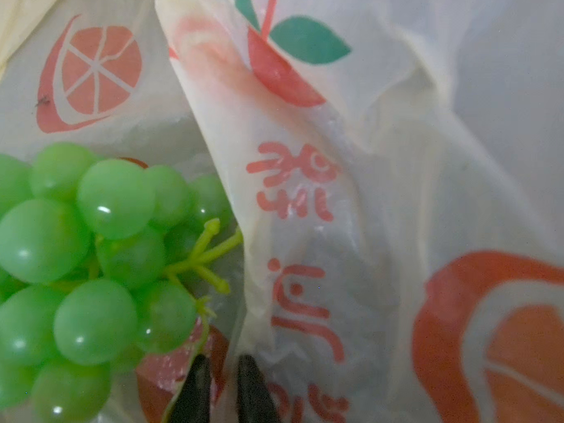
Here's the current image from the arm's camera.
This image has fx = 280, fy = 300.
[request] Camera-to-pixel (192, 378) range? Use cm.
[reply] Approx. 7.6 centimeters.
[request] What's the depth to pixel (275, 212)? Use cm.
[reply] Approx. 9.2 centimeters.
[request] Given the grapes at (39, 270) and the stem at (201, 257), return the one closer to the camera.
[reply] The grapes.
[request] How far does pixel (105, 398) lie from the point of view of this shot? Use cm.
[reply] Approx. 7.5 centimeters.
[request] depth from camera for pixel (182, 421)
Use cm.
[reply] Approx. 6.1 centimeters.
